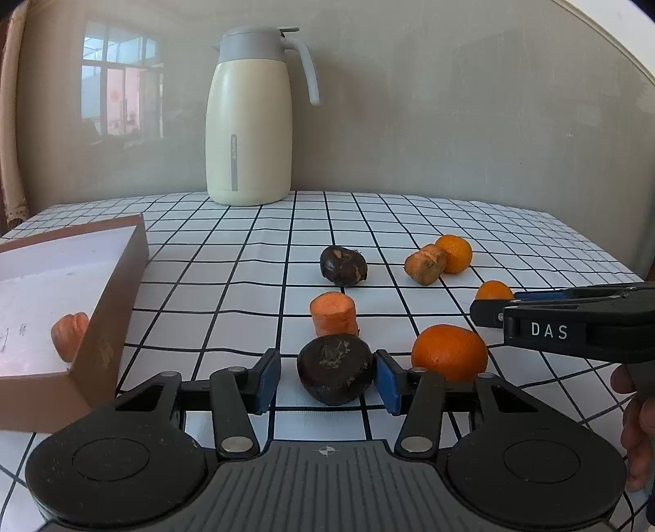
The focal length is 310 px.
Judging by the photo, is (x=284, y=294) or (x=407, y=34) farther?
(x=407, y=34)

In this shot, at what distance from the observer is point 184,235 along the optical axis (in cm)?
32.6

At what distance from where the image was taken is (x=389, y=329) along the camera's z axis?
20.8 cm

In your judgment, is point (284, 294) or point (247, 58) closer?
point (284, 294)

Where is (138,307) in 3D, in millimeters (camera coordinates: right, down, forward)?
(-149, 20, 207)

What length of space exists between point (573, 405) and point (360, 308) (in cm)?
17.3

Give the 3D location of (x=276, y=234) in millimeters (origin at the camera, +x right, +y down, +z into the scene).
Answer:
(-58, -54, 339)

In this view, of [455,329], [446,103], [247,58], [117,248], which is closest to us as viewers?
[455,329]

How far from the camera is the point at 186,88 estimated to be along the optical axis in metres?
0.415

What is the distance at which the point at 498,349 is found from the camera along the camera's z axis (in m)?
0.189

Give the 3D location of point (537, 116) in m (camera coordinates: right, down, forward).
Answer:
(0.443, -0.349, 0.461)

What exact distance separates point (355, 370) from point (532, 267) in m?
0.295

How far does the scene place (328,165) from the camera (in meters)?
0.508

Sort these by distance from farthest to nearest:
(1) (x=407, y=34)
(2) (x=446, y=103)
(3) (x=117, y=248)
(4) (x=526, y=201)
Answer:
(4) (x=526, y=201)
(2) (x=446, y=103)
(1) (x=407, y=34)
(3) (x=117, y=248)

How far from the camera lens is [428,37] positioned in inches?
15.45

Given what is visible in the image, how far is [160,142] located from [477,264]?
21.44 inches

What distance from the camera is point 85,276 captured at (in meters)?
0.229

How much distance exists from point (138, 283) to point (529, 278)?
392 mm

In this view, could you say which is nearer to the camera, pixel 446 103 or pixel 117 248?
pixel 117 248

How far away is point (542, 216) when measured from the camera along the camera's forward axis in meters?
0.526

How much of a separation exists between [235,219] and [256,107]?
0.517 ft

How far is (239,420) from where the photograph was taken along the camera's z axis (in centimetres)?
7.0

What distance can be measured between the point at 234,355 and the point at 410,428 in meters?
0.134
